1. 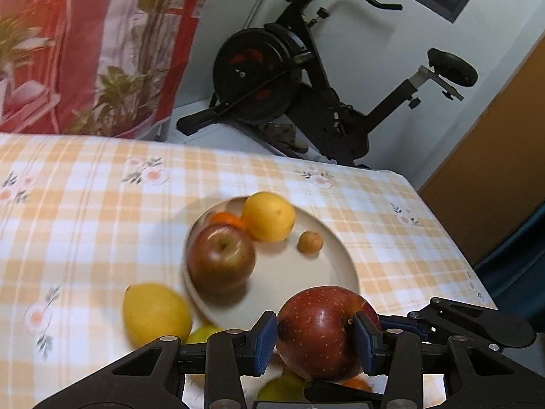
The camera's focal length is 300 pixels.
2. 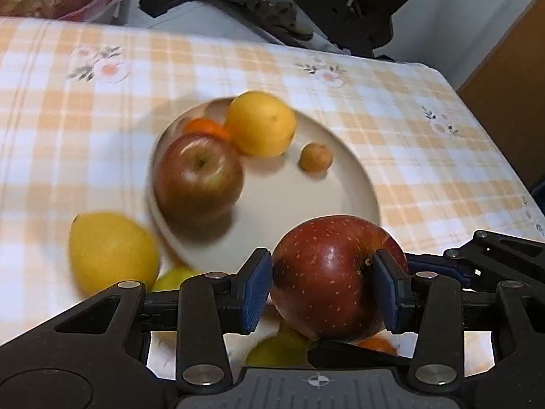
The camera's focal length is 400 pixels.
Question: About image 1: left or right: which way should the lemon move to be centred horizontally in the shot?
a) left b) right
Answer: b

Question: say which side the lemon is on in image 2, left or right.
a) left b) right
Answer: a

